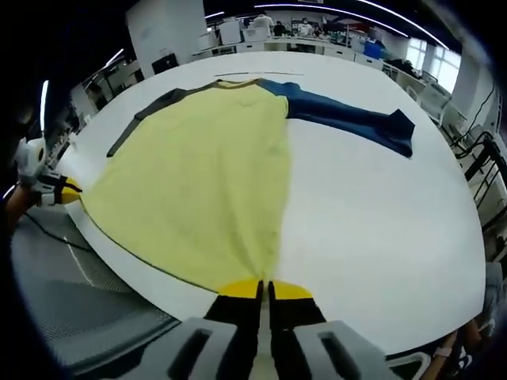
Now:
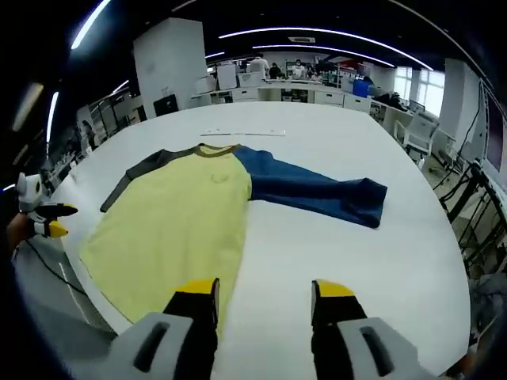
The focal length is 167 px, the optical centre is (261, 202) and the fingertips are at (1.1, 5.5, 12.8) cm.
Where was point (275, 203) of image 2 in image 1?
[314, 123]
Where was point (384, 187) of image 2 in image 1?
[412, 124]
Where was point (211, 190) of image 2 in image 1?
[240, 113]
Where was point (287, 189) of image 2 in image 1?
[323, 112]
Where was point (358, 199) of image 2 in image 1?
[391, 129]
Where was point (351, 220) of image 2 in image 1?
[387, 146]
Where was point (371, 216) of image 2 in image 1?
[405, 145]
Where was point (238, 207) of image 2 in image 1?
[276, 123]
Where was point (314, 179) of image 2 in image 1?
[347, 107]
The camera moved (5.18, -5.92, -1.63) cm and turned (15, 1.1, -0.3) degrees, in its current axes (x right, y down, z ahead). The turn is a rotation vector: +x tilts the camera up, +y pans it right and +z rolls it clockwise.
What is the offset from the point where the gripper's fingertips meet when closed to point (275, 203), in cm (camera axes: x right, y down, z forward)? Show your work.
Same point in image 1: (314, 123)
Lens distortion: too large to triangulate
Depth by eye ≈ 26.5 cm
Right of the camera = (x − centre x) × depth ÷ focal length = (275 − 261) × 26.5 ÷ 167 = 2.2 cm
Down from the camera = (y − centre y) × depth ÷ focal length = (203 − 202) × 26.5 ÷ 167 = 0.2 cm
Offset = (right, down, depth) − fingertips = (2.2, 0.2, 26.5) − (1.1, 5.5, 12.8) = (1.1, -5.3, 13.7) cm
Is that point where the fingertips would close? no
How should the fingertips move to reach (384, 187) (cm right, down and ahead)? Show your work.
Same point in image 1: (412, 124)
Lens distortion: too large to triangulate
Depth by eye ≈ 23.1 cm
Right of the camera ≈ 21.2 cm
Down from the camera ≈ -2.7 cm
Offset = (right, down, depth) − fingertips = (21.2, -2.7, 23.1) − (1.1, 5.5, 12.8) = (20.1, -8.2, 10.3) cm
Is that point where the fingertips would close? no
